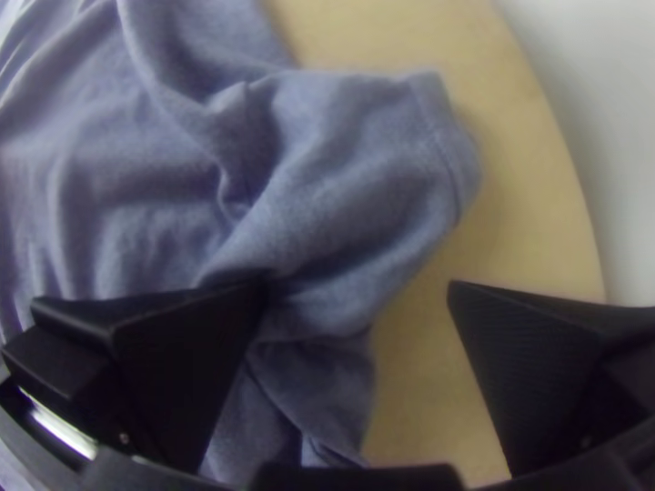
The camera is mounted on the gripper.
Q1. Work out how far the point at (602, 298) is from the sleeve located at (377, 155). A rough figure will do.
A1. roughly 7 in

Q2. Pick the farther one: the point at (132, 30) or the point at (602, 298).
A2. The point at (602, 298) sits farther back.

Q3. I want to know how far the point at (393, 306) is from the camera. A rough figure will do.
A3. About 5 in.

